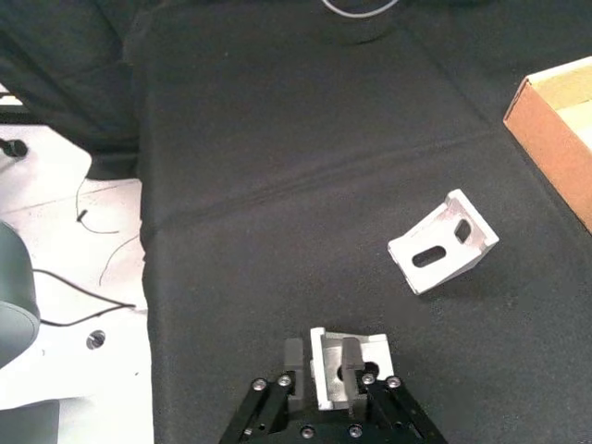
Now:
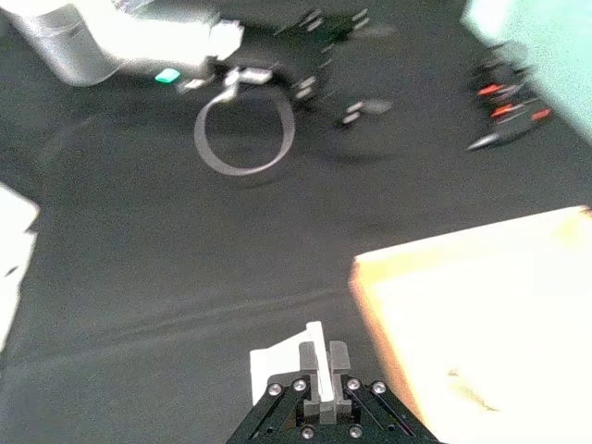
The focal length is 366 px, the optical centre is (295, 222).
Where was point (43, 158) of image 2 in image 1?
[130, 45]
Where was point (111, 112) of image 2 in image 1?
out of view
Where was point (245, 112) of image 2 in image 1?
out of view
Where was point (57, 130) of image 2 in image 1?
[137, 16]
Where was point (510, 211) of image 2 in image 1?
out of view
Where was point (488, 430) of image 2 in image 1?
out of view
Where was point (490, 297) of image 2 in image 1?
out of view
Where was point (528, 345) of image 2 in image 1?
out of view
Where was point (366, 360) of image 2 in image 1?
[540, 191]
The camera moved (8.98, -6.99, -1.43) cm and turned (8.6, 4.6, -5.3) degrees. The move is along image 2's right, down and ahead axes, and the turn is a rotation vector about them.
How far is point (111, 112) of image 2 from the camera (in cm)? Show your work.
Same point in image 1: out of view, so can't triangulate
Depth by eye: about 42.5 cm
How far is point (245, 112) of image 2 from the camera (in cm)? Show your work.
Same point in image 1: out of view, so can't triangulate
Depth by eye: about 43.2 cm
